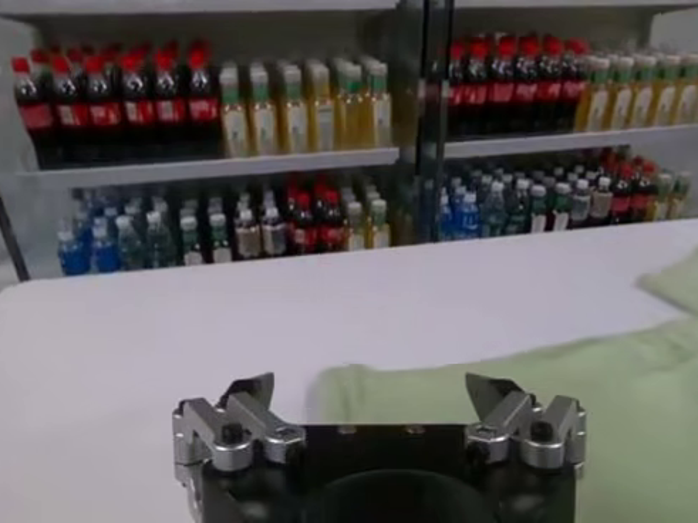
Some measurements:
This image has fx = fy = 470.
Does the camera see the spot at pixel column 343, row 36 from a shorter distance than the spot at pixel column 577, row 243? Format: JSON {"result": false}
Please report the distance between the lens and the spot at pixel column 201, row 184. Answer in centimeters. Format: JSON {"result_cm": 136.5}
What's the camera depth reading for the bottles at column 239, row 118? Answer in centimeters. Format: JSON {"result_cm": 110.6}
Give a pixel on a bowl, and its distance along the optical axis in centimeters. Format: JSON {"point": null, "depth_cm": null}
